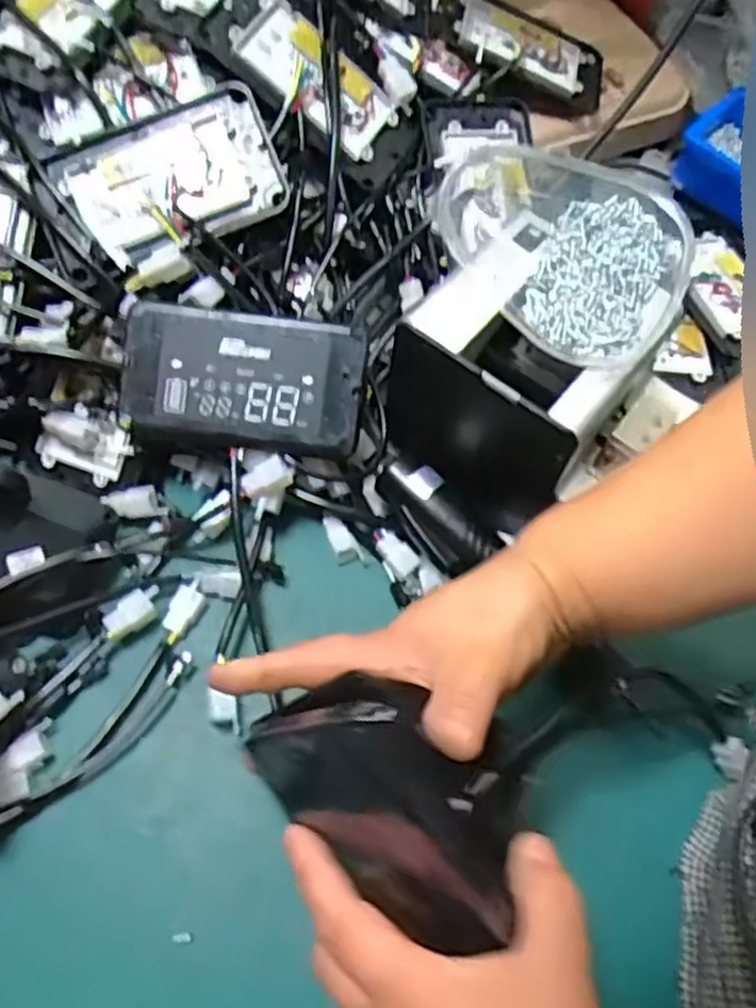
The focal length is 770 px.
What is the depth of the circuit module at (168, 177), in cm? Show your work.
Edges: (79, 221), (270, 140)
True size ≈ 13.6 cm
Apparent size = √((270 - 79)² + (221 - 140)²) = 207 px
Distance from the camera = focal length · true size / apparent size = 770 · 13.6 / 207 = 50.6 cm
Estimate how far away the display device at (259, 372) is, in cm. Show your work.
Edges: (121, 370), (360, 399)
True size ≈ 15.4 cm
Apparent size = √((360 - 121)² + (399 - 370)²) = 241 px
Distance from the camera = focal length · true size / apparent size = 770 · 15.4 / 241 = 49.2 cm
